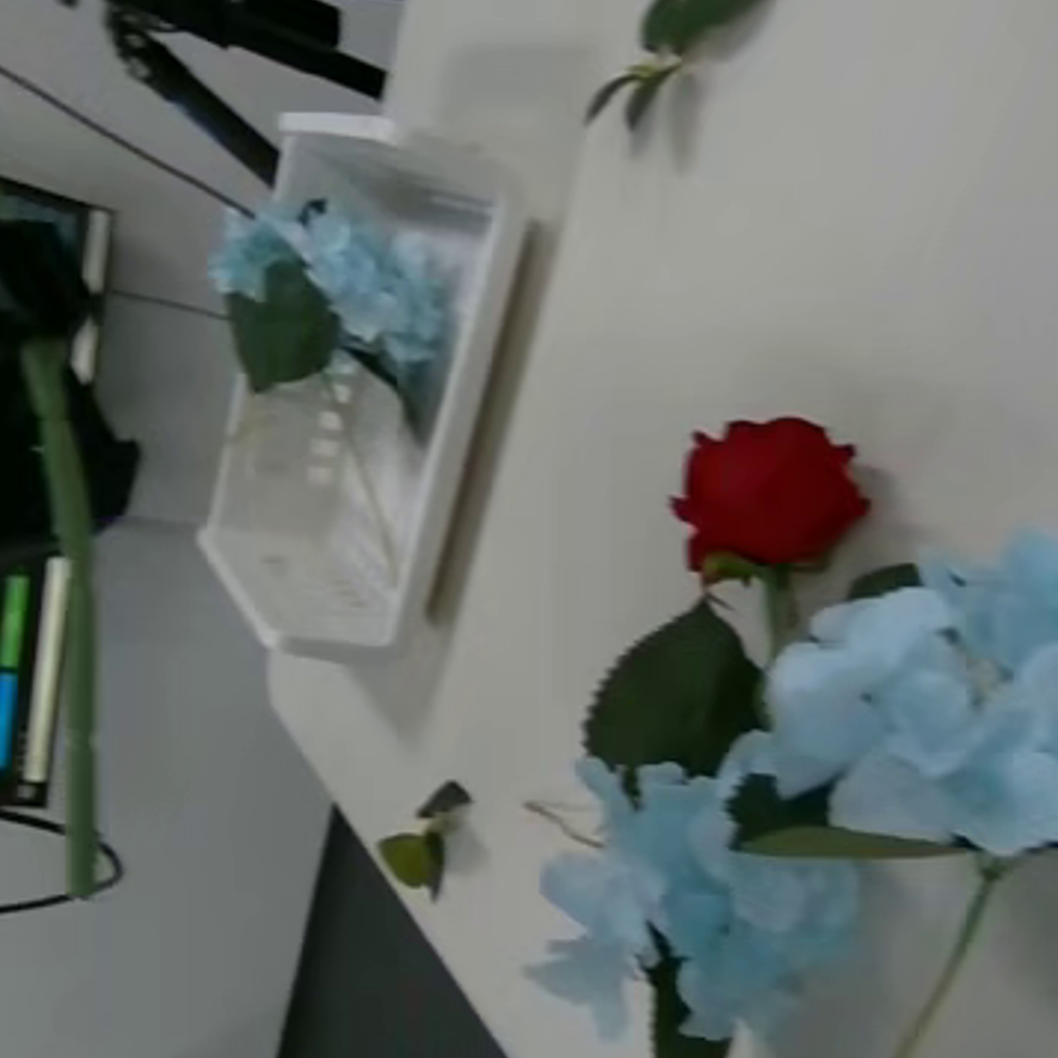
**Question:** Hey, how wide's the red flower? Use a full sentence.
**Answer:** The real width of the red flower is roughly 7.6cm.

**Question:** What distance separates the red flower @ (789, 490) from the leaf sprig @ (671, 28)? Use a full sentence.
**Answer:** The red flower @ (789, 490) and the leaf sprig @ (671, 28) are 35.6cm apart.

**Question:** the leaf sprig @ (671, 28) vs the red flower, which is further away
Use a full sentence.
**Answer:** Of the leaf sprig @ (671, 28) and the red flower, the more distant from the viewpoint is the leaf sprig.

